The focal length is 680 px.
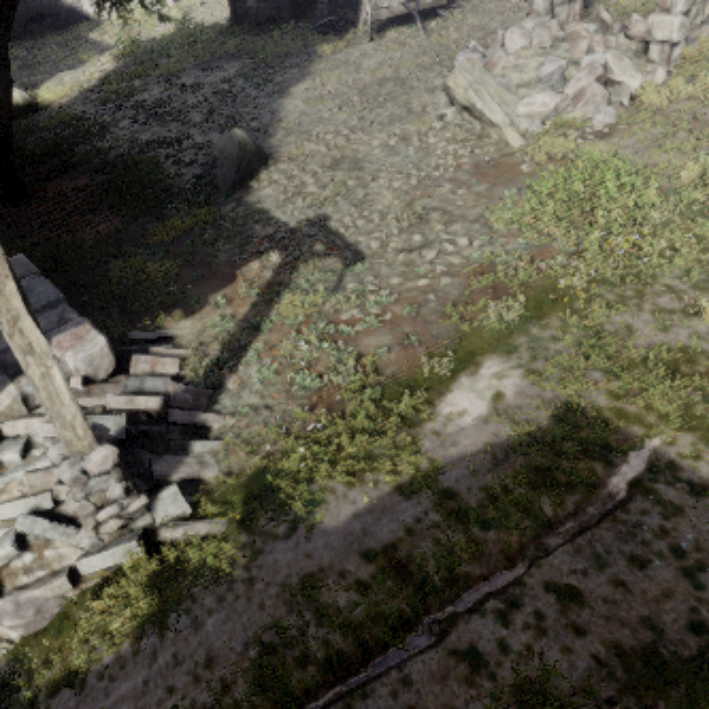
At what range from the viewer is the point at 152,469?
7326 mm

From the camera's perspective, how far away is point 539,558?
19.7ft

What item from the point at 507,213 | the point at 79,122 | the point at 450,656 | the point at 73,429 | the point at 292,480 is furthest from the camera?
the point at 79,122

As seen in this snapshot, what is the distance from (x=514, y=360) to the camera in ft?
25.8

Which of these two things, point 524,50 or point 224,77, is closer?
point 524,50

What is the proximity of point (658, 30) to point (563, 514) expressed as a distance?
9.66 m

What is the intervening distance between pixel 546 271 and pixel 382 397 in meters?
2.95

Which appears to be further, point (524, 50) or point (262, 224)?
point (524, 50)

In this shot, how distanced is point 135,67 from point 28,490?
1924 centimetres

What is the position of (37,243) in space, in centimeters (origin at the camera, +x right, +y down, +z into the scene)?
(-621, -214, 1292)

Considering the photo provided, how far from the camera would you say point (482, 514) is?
6.42 metres

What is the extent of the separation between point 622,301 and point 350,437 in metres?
3.60

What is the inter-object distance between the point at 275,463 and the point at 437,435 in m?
1.80

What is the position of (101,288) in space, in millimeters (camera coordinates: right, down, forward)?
(-4213, -1072, 11000)

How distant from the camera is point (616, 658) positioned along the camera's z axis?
17.2ft

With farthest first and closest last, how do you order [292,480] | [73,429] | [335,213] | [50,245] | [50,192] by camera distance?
1. [50,192]
2. [50,245]
3. [335,213]
4. [292,480]
5. [73,429]

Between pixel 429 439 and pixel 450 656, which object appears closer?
pixel 450 656

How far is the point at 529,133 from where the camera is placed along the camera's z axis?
11763mm

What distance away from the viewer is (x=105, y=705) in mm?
5548

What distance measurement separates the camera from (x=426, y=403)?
7639 millimetres

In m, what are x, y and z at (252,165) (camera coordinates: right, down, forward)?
(-2.00, -3.58, 13.02)

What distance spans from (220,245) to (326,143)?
3.61m

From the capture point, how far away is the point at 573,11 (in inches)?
592
